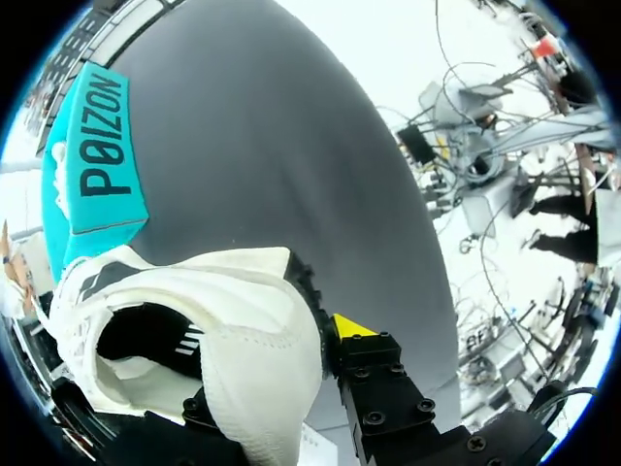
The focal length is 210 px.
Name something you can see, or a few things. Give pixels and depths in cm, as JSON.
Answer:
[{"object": "white shoe", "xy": [244, 319], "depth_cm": 6.5}]

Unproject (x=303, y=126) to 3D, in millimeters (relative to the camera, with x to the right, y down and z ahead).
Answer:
(-9, -141, 233)

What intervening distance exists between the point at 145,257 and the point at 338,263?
1.089ft

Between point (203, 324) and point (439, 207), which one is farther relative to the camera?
point (439, 207)

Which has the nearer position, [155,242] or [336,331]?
[336,331]

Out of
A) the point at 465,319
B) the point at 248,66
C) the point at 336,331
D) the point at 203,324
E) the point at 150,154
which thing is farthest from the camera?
the point at 465,319

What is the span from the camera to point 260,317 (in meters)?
0.070

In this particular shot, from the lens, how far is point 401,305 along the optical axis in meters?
0.265

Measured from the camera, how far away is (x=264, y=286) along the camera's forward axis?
8.7 cm

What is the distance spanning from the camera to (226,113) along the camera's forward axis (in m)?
0.234

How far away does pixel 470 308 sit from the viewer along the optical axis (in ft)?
3.412

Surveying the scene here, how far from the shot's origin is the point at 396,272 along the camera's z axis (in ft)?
0.842

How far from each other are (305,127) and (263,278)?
209 mm

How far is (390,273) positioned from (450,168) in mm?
860

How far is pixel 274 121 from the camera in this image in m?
0.234

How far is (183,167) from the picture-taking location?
24.9 cm

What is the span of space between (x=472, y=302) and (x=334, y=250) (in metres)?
1.395

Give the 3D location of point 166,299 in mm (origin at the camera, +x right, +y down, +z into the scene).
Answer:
(-57, 24, 64)
